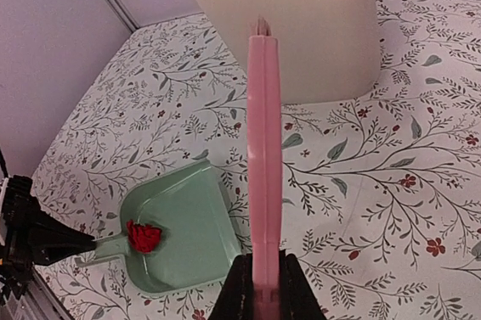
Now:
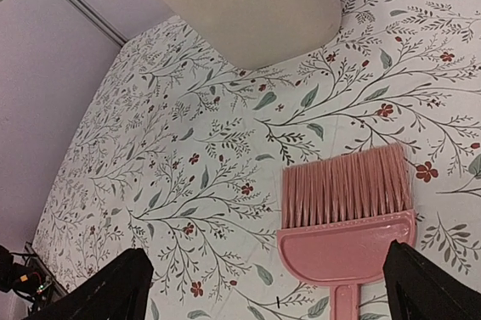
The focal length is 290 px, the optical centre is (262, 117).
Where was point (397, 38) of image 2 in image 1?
[429, 109]
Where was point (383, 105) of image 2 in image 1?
[407, 176]
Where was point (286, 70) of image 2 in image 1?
[316, 115]
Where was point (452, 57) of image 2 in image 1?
[476, 141]
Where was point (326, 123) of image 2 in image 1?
[351, 181]
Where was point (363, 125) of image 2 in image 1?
[386, 191]
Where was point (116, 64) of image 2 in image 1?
[125, 50]
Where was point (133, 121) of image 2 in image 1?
[140, 122]
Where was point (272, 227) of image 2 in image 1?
hidden
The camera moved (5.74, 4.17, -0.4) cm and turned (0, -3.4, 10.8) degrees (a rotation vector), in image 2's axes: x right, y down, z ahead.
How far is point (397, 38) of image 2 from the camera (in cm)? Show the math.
In image 1: (429, 109)
Lens distortion: too large to triangulate
Estimated depth ≈ 29.8 cm
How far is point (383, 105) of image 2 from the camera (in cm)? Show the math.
In image 1: (407, 176)
Lens distortion: too large to triangulate
Estimated depth ≈ 26.6 cm
